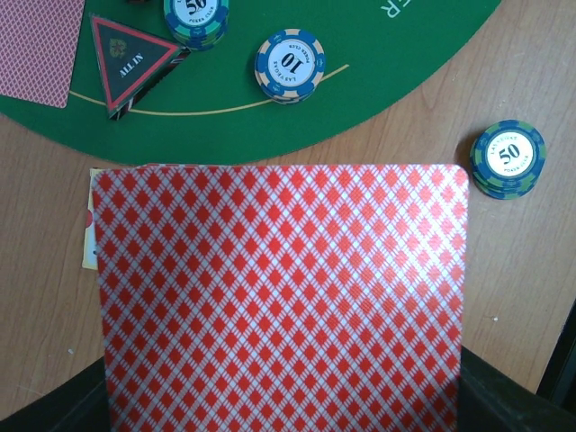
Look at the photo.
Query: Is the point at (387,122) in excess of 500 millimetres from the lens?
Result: no
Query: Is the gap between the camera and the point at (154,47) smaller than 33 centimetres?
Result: yes
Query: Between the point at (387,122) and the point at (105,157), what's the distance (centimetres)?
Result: approx 19.0 centimetres
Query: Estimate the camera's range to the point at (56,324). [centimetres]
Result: 25.3 centimetres from the camera.
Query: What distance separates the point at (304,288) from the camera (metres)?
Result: Depth: 0.060 metres.
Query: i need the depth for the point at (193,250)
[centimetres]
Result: 5.9 centimetres or so.
